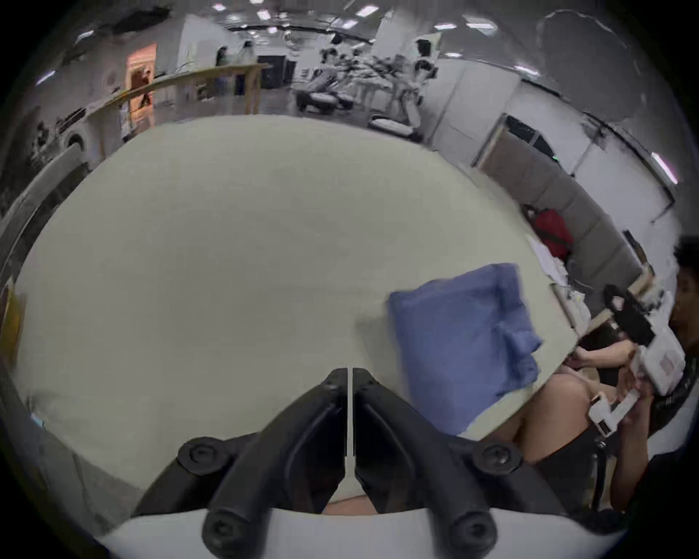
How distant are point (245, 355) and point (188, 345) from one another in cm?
6.3

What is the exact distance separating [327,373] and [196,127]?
985 millimetres

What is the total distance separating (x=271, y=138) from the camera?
508 millimetres

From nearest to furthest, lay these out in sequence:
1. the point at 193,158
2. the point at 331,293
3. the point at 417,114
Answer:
the point at 331,293, the point at 193,158, the point at 417,114

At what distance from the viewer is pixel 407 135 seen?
196.8 centimetres

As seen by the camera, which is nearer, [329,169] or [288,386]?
[288,386]

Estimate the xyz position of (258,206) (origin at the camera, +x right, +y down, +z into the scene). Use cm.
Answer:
(-14.6, -11.7, 29.8)

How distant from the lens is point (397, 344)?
0.218m

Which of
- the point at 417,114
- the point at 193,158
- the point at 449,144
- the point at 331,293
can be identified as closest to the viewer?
the point at 331,293

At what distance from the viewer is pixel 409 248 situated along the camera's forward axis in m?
0.325

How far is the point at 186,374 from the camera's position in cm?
14.2

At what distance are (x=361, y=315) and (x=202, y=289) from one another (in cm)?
18.5

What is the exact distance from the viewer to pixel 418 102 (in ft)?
5.902

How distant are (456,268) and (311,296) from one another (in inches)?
9.96

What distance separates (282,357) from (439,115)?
3827 millimetres

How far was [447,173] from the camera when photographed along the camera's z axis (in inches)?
28.36

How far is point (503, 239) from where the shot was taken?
1.610 feet

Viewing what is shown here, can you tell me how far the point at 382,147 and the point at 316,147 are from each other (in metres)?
0.292

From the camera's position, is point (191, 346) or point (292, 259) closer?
point (191, 346)

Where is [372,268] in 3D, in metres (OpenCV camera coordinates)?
(0.031, -0.016, 0.276)

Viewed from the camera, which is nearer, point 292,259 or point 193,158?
point 292,259

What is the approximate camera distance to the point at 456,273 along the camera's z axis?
321 millimetres

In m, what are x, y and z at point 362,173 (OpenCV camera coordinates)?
(0.032, -0.258, 0.460)
